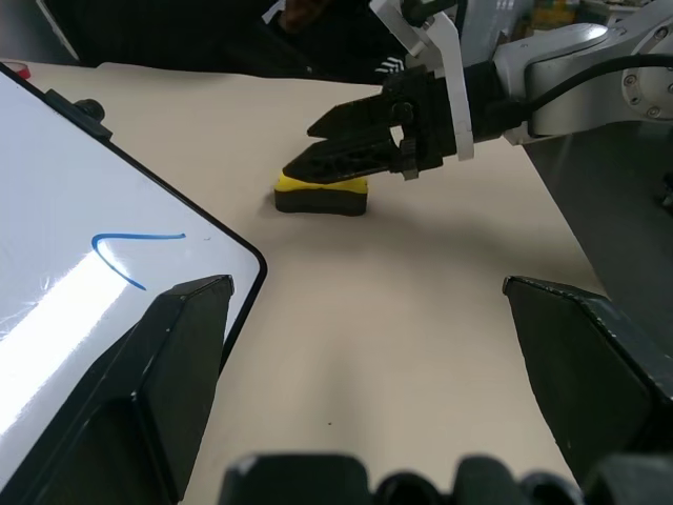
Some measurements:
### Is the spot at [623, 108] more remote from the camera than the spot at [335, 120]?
no

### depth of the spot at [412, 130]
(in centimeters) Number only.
25.3

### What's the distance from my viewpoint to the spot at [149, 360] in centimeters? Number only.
6.1

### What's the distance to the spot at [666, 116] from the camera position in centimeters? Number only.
22.1

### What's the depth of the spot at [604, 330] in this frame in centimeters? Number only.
6.7

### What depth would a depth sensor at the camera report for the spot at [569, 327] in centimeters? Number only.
7.6

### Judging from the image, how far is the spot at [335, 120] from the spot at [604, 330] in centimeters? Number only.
23.9

